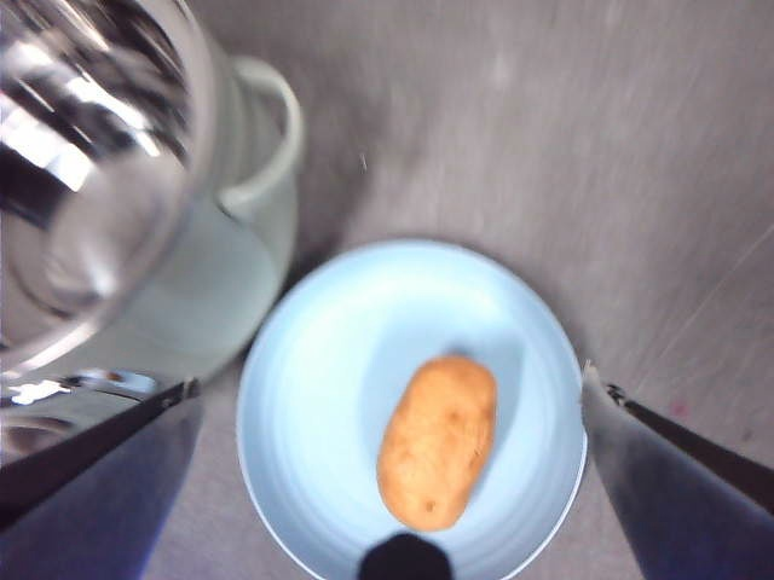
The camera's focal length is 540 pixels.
Input: Panning a tight window horizontally from the lid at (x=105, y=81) toward the potato: is that a pan to the left or right?
Output: right
Input: Told to pick the object farther left in the photo, which should the robot choose: the potato or the lid?
Output: the lid
Input: If the photo is trimmed a little at a time from the bottom, which of the lid or the potato gets cut off first?
Output: the potato
